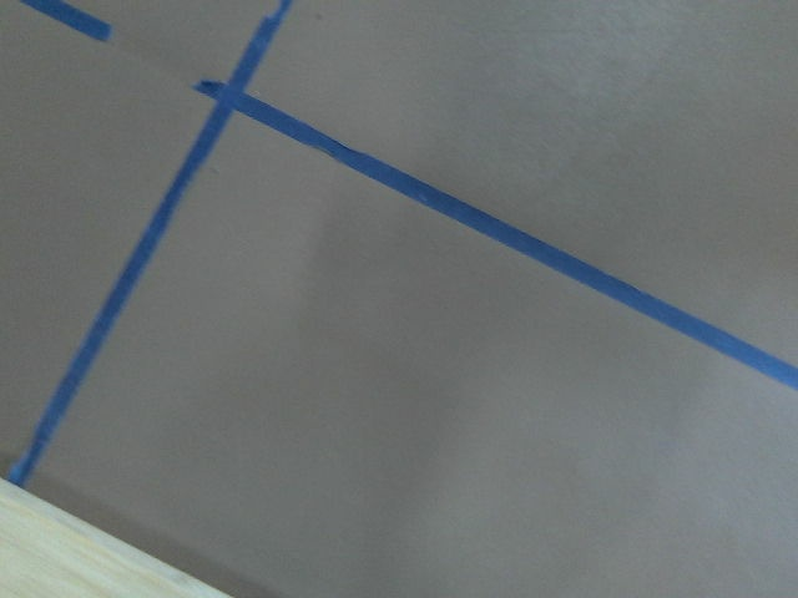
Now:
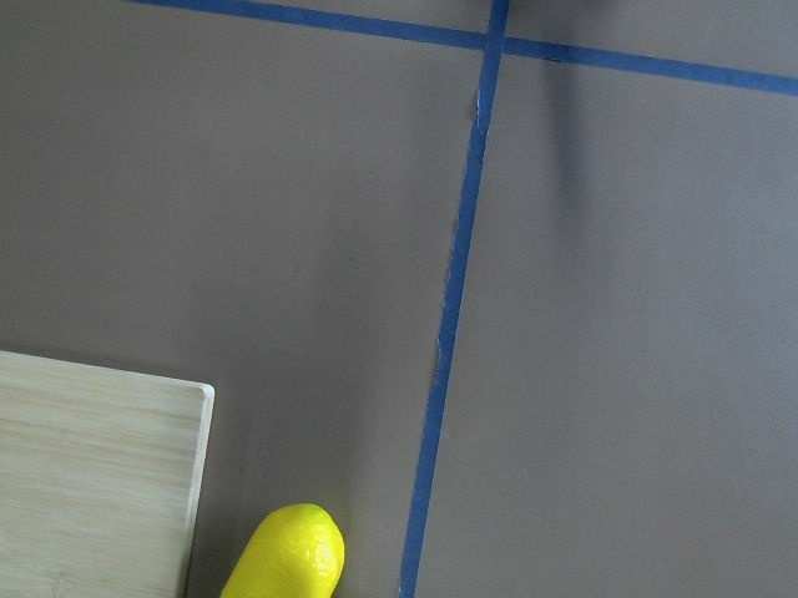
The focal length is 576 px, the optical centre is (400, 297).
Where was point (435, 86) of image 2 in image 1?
out of view
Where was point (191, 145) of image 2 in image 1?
[562, 453]
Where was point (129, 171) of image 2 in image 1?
[480, 460]
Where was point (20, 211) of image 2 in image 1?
[339, 464]
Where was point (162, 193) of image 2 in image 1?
[511, 499]
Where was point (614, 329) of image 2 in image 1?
out of view
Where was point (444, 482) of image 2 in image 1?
out of view
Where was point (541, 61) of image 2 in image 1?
out of view
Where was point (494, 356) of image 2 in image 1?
out of view
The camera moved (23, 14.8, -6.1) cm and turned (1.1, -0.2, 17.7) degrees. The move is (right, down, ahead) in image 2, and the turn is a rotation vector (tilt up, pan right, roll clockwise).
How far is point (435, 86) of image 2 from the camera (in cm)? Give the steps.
In image 1: out of view, so can't triangulate
Depth by eye ~ 34.7 cm
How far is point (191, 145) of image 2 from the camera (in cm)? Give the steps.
In image 1: (562, 453)
Lens distortion: small
Corrected for the turn = (562, 453) rotated by (-1.1, 0.2, -17.7) degrees = (607, 408)
Disparity in x = 607 - 191 = 416 px
Pixels from centre = 607 - 400 = 207 px
Depth = (focal length * move right - pixels from centre * move ahead) / disparity = (576 * 23 - 207 * (-6.1)) / 416 = (13248 - (-1262.7)) / 416 = 14510.7 / 416 = 34.9 cm
